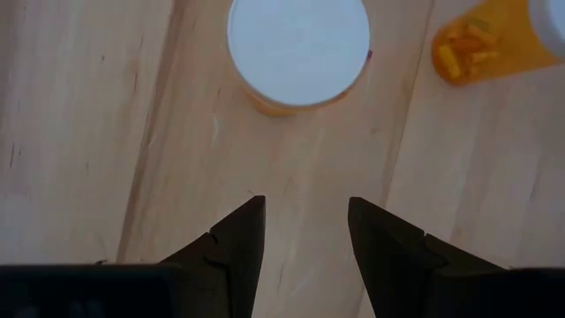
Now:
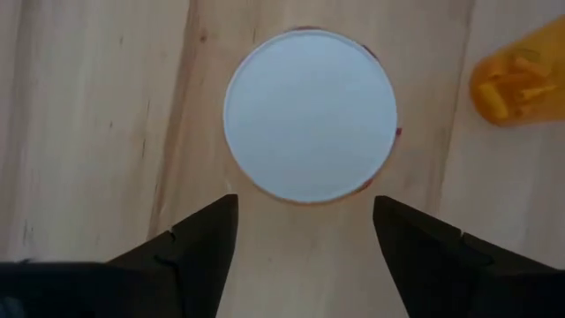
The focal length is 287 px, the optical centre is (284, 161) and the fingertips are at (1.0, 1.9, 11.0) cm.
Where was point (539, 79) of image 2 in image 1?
[487, 47]
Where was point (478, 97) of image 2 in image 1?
[438, 58]
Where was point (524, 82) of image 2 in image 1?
[475, 48]
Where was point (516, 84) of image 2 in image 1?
[467, 49]
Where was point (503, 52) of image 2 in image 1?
[459, 20]
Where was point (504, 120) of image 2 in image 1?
[456, 79]
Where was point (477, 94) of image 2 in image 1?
[436, 55]
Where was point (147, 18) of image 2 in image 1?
out of view
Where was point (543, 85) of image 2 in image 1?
[489, 51]
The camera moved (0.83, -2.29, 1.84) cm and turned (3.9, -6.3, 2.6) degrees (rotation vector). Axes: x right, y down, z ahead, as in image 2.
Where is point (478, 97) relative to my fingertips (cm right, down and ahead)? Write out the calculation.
Same point in image 1: (438, 58)
Lens distortion: small
Without the rotation = (438, 58) rotated by (-3.9, 6.3, -2.6) degrees = (472, 66)
Parallax in y = 66 − 97 = -31 px
Pixels from centre = 66 − 161 = -95 px
Depth = (focal length × move down − pixels from centre × move ahead) / parallax = (287 × (-2.29) − (-95) × 1.84) / (-31) = (-657.23 − (-174.8)) / (-31) = -482.43 / (-31) = 15.6 cm
Right of the camera ≈ 10.8 cm
Down from the camera ≈ -3.5 cm
From the fingertips = (right, down, depth) − fingertips = (10.8, -3.5, 15.6) − (1.0, 1.9, 11.0) = (9.8, -5.4, 4.6) cm
If I closed now, would that point be between the fingertips? no
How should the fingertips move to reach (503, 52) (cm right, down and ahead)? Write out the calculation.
Same point in image 1: (459, 20)
Lens distortion: small
Without the rotation = (459, 20) rotated by (-3.9, 6.3, -2.6) degrees = (492, 25)
Parallax in y = 25 − 52 = -27 px
Pixels from centre = 25 − 161 = -136 px
Depth = (focal length × move down − pixels from centre × move ahead) / parallax = (287 × (-2.29) − (-136) × 1.84) / (-27) = (-657.23 − (-250.24)) / (-27) = -406.99 / (-27) = 15.1 cm
Right of the camera ≈ 11.7 cm
Down from the camera ≈ -5.8 cm
From the fingertips = (right, down, depth) − fingertips = (11.7, -5.8, 15.1) − (1.0, 1.9, 11.0) = (10.7, -7.7, 4.1) cm
If I closed now, would that point be between the fingertips? no
